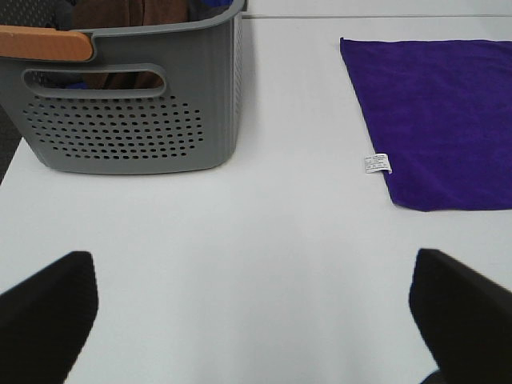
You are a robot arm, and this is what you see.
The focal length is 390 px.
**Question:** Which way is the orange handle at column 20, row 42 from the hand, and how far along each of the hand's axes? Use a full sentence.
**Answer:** Relative to the gripper's fingertips, the orange handle at column 20, row 42 is positioned 17.2 centimeters left, 5.9 centimeters up and 21.5 centimeters forward.

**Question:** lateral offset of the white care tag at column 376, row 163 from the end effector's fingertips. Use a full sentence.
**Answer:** Measured sideways from the fingers, the position of the white care tag at column 376, row 163 is 14.9 centimeters right.

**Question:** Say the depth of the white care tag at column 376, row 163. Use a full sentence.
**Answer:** The camera is separated from the white care tag at column 376, row 163 by 46.8 centimeters.

